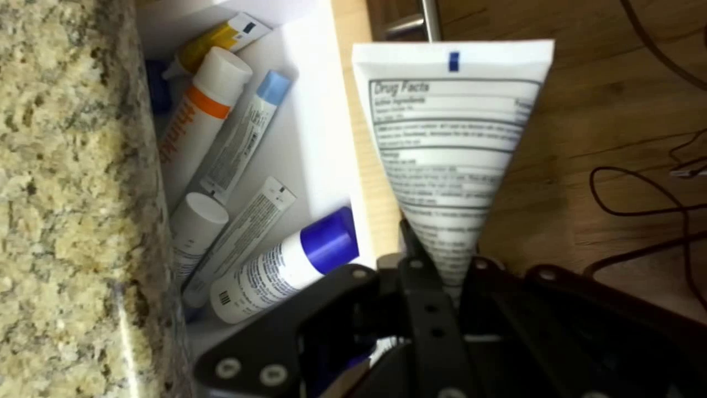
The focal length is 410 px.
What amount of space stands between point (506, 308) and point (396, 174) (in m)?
0.049

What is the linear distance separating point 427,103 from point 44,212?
210 millimetres

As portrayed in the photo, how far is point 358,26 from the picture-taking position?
19.5cm

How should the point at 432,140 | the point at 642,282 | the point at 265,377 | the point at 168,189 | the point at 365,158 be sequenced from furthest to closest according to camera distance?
the point at 642,282 → the point at 168,189 → the point at 365,158 → the point at 432,140 → the point at 265,377

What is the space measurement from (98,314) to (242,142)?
147 millimetres

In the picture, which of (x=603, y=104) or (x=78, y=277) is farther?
(x=603, y=104)

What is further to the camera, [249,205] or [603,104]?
[603,104]

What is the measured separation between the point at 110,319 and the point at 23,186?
8.9cm

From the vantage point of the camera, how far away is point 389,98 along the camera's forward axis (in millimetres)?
122

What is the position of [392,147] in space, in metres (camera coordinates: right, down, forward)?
(0.012, -0.016, 0.124)

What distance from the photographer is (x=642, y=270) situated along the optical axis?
35.96 inches

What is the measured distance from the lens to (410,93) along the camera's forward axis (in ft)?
0.393

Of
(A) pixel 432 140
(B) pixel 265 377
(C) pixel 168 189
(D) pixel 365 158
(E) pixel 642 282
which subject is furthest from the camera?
(E) pixel 642 282

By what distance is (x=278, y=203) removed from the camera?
0.966 feet

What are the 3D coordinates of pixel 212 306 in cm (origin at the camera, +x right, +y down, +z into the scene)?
(-10.1, 7.6, 29.3)

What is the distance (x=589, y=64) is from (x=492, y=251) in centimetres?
48.5

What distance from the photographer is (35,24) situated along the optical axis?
0.211 m

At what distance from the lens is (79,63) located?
20.4 cm

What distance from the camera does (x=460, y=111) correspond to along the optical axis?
0.116 metres

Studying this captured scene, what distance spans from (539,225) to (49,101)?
0.980m

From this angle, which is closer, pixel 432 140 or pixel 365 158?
pixel 432 140

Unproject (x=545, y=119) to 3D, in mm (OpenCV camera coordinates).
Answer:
(454, -194, 958)

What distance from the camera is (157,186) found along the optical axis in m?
0.224
